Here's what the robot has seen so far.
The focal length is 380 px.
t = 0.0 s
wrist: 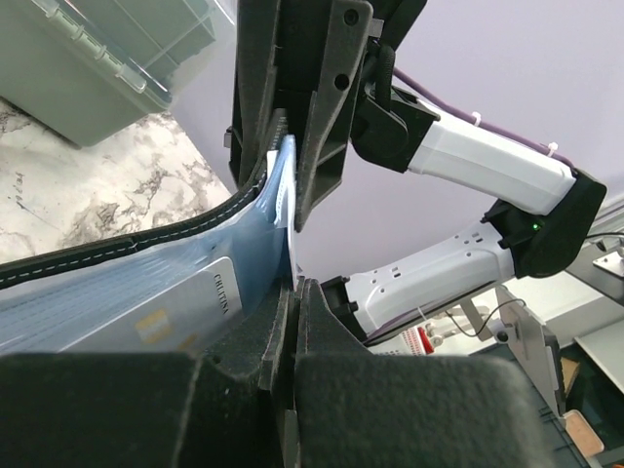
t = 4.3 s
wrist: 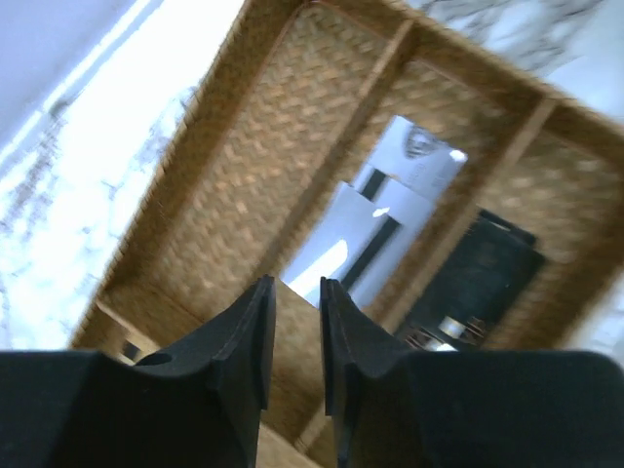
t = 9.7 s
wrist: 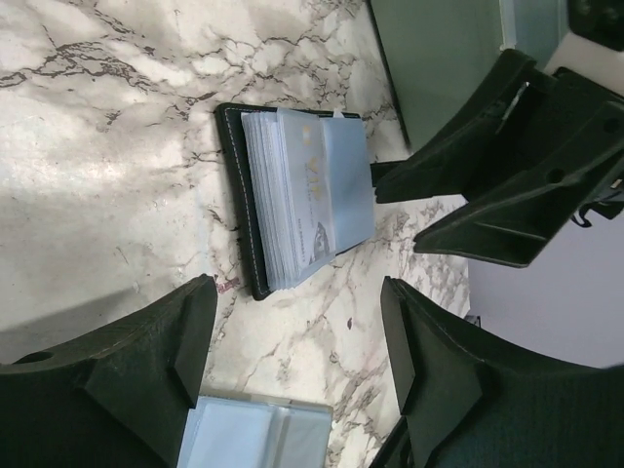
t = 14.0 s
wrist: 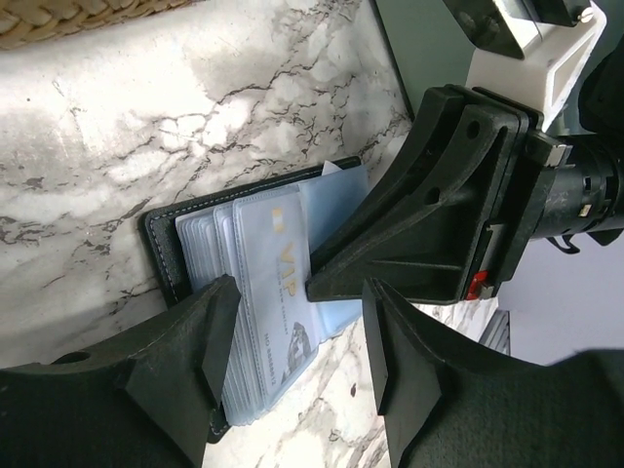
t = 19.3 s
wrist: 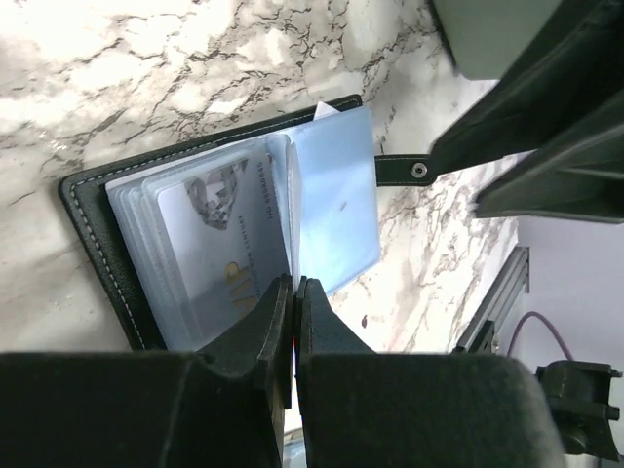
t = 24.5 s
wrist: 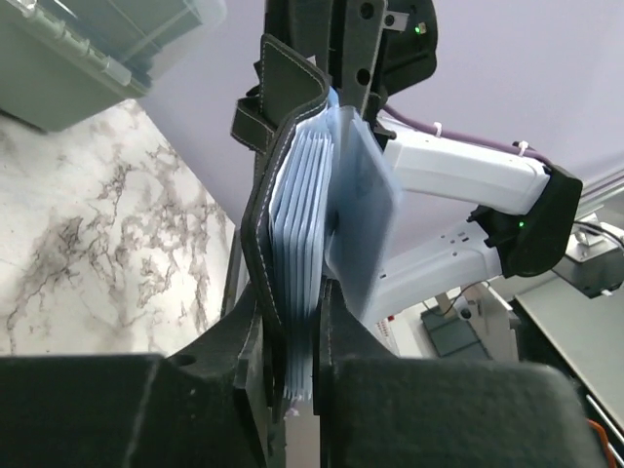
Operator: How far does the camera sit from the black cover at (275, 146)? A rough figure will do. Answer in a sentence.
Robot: That's 0.11 m.
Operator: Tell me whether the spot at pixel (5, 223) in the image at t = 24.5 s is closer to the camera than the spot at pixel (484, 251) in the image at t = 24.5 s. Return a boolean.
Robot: True
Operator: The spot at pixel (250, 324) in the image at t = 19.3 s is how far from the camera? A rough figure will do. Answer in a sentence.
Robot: I'd estimate 0.10 m.
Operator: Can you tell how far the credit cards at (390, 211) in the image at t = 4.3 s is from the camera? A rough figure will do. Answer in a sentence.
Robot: Its depth is about 0.27 m.
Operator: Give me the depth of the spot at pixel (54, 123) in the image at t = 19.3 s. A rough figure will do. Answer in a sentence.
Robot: Its depth is about 0.12 m.
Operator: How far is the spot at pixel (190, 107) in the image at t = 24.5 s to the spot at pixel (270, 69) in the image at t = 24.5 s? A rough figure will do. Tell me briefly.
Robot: Somewhere around 0.48 m.
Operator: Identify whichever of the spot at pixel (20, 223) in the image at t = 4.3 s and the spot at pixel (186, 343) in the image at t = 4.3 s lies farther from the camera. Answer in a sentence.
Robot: The spot at pixel (20, 223) in the image at t = 4.3 s, it's more distant.
